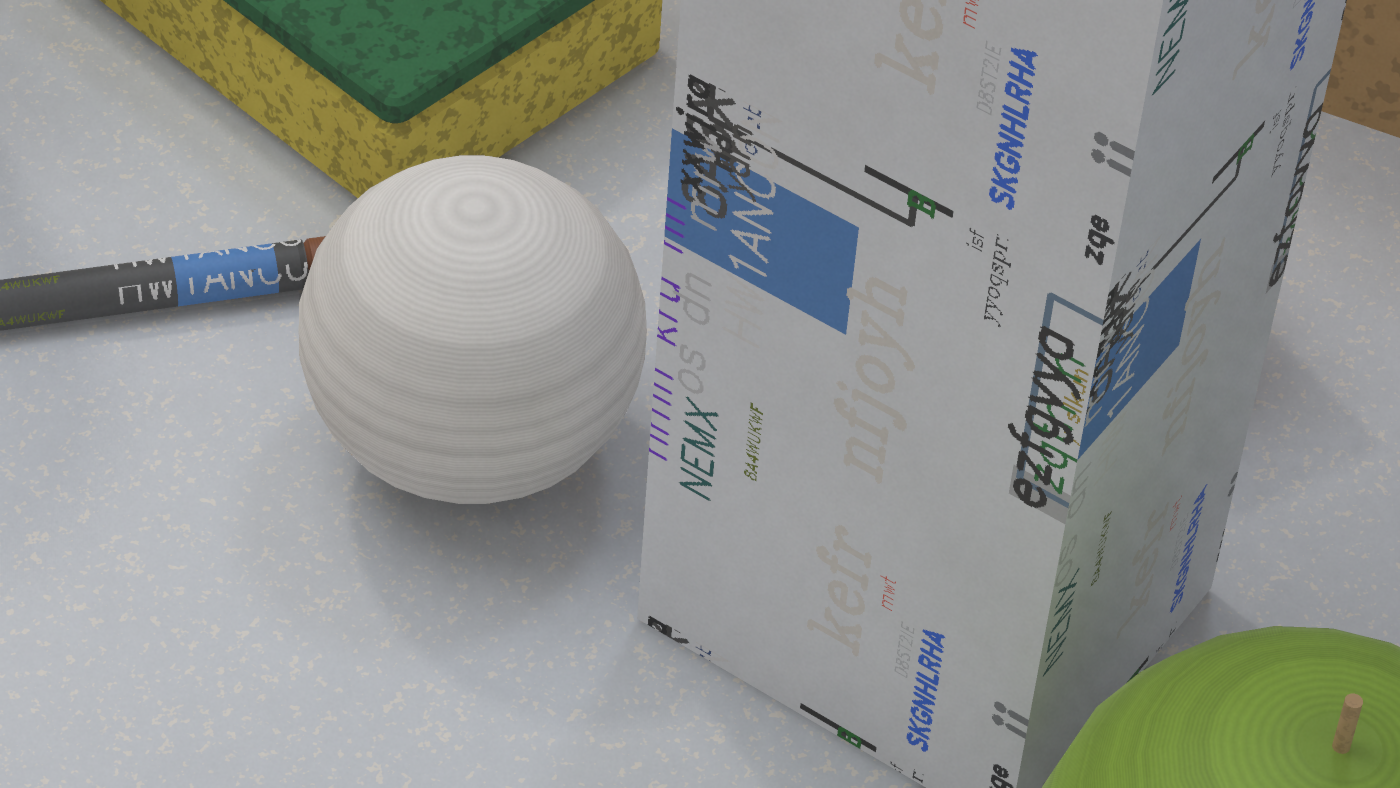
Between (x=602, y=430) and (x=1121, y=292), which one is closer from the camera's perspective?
(x=1121, y=292)

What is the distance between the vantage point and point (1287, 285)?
0.732m

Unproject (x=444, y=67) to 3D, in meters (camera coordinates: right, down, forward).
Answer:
(-0.044, -0.056, 0.713)

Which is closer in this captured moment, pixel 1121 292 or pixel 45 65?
pixel 1121 292

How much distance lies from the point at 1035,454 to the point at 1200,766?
0.165ft

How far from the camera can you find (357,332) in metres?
0.652

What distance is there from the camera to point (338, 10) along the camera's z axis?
721mm

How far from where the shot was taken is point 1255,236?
0.605 meters

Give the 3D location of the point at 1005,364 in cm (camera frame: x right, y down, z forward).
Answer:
(4.3, -0.4, 57.8)

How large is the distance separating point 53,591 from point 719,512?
0.369 feet

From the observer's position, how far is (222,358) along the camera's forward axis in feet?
2.317

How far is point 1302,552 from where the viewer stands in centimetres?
69.0

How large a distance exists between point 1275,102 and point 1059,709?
0.109m

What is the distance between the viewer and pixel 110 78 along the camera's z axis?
751 millimetres

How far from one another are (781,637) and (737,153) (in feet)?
0.321

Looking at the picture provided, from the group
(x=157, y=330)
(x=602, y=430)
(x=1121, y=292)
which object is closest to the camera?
(x=1121, y=292)

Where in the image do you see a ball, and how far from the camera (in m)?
(472, 330), 0.647 m

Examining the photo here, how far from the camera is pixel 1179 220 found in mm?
568
